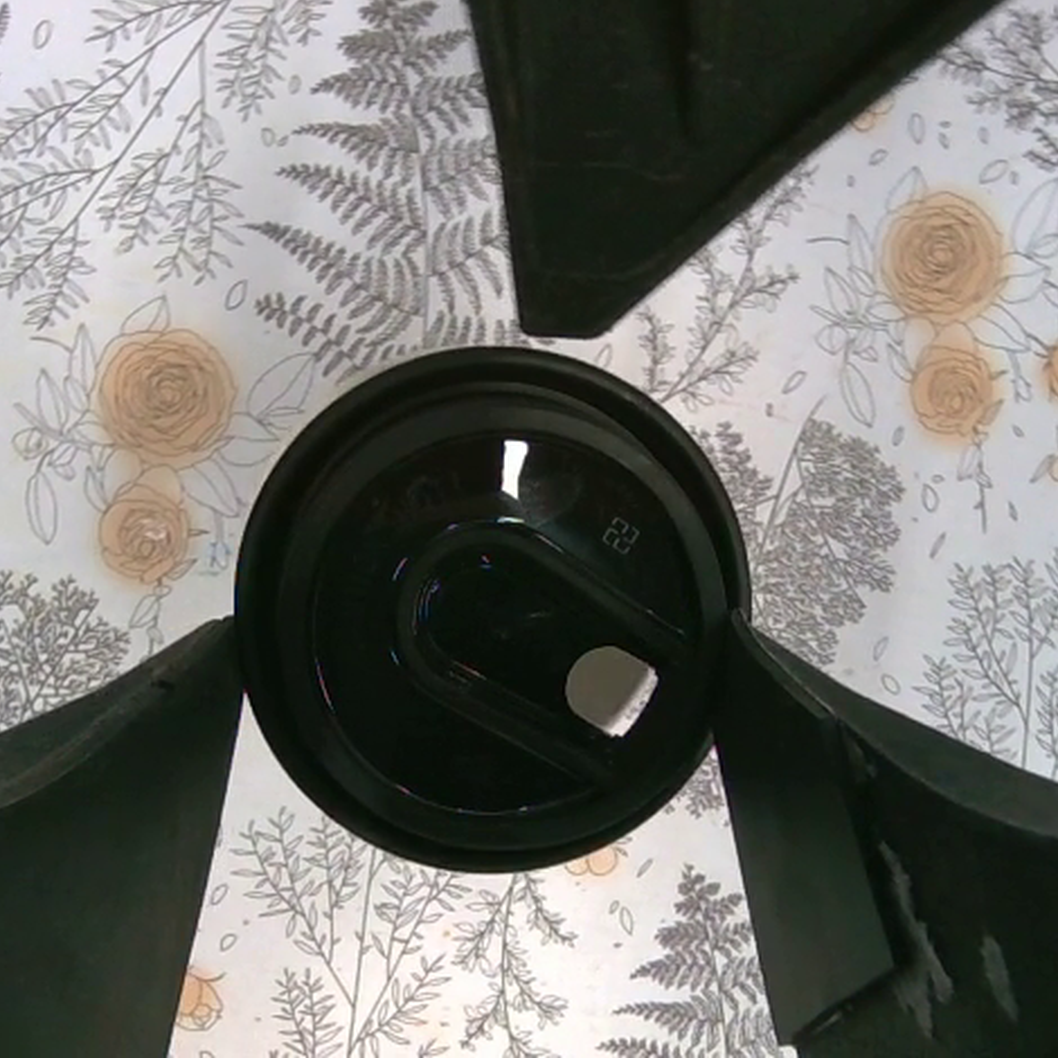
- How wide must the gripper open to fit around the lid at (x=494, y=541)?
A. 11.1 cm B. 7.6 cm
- B
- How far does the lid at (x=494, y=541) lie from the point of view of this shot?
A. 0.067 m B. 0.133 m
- B
